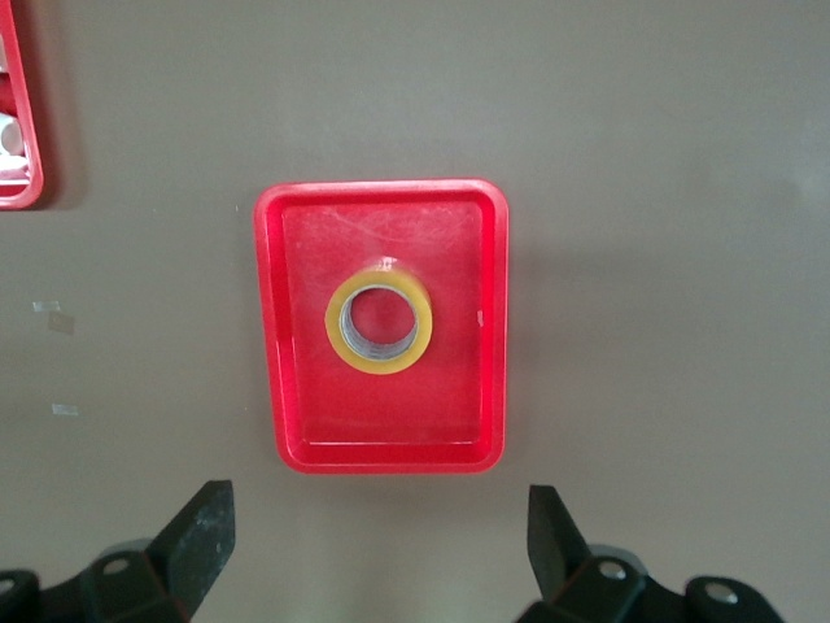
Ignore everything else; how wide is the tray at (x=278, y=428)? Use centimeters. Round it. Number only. 27
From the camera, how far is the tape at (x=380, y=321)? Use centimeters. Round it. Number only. 58
